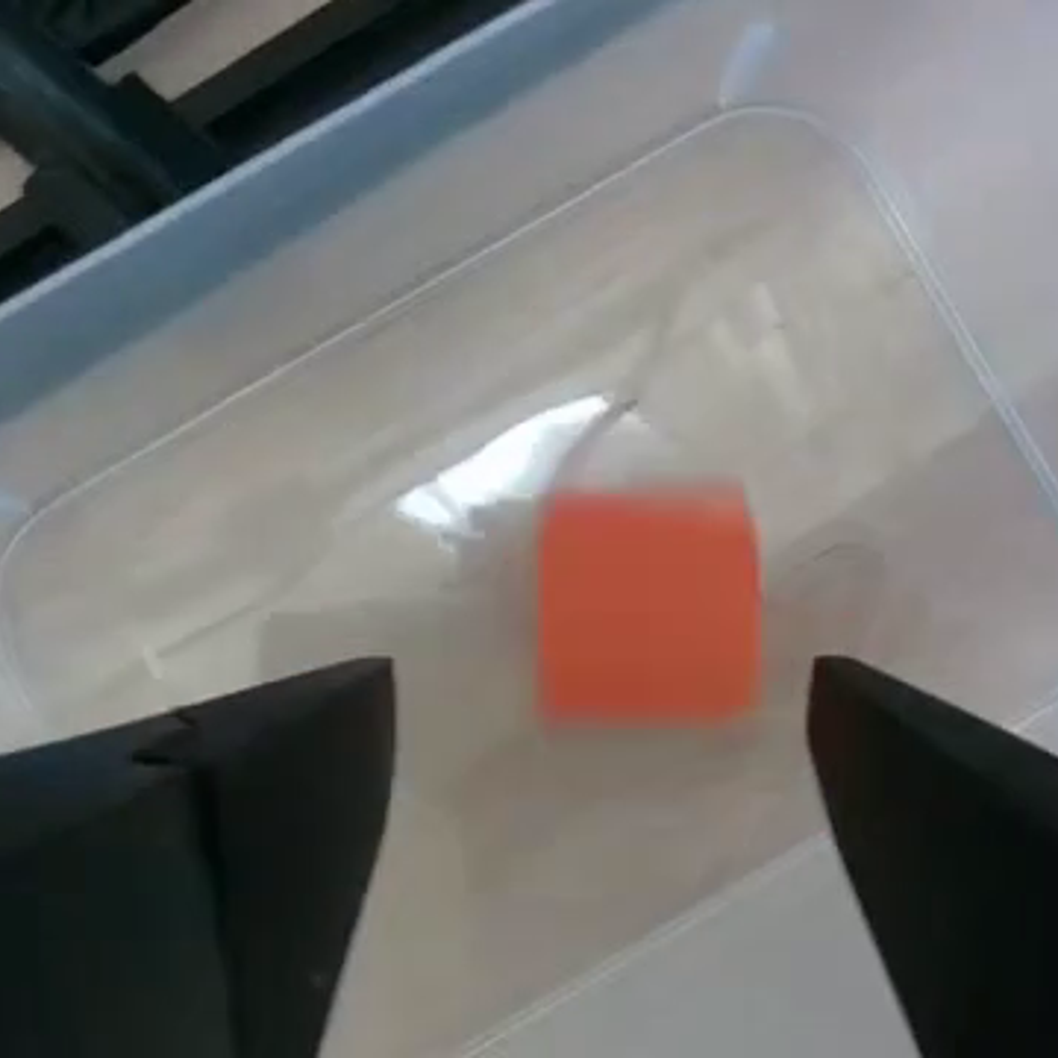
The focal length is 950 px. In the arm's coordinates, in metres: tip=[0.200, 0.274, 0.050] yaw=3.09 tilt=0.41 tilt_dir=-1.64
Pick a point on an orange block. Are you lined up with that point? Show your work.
Orange block: pixel (648, 601)
Spot straight below the gripper: (581, 674)
Error right in the image: about 0.011 m
Error up in the image: about 0.012 m
Image right, in the arm's axes = (cos(yaw), sin(yaw)) = (cos(3.09), sin(3.09)) = (-0.999, 0.052)
Image up, in the arm's axes = (-sin(yaw), cos(yaw)) = (-0.052, -0.999)
Move = error right * image right + error up * image up = 0.011 * (-0.999, 0.052) + 0.012 * (-0.052, -0.999) = (-0.012, -0.011) m
Goal = tip + move = (0.200, 0.274) + (-0.012, -0.011) = (0.188, 0.263) m
Distance to move = sqrt((-0.012)^2 + (-0.011)^2) = 0.016 m
Lined up (within 0.02 m)? 0.016 < 0.02, so yes
